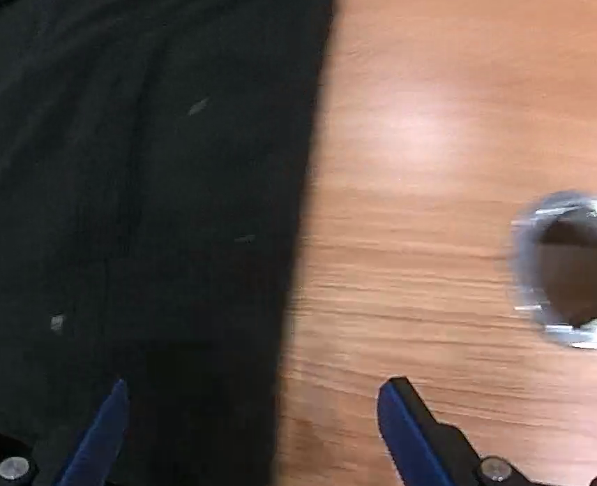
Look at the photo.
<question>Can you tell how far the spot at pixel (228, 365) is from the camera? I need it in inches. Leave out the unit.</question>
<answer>8.6</answer>
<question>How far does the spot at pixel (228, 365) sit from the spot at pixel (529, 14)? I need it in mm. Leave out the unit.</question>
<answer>293</answer>
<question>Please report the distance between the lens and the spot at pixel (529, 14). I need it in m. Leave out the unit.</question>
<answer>0.234</answer>
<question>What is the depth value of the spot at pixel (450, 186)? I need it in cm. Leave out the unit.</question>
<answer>22.4</answer>
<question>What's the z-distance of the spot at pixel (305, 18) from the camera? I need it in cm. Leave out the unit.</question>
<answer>25.7</answer>
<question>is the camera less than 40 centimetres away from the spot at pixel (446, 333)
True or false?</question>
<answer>True</answer>
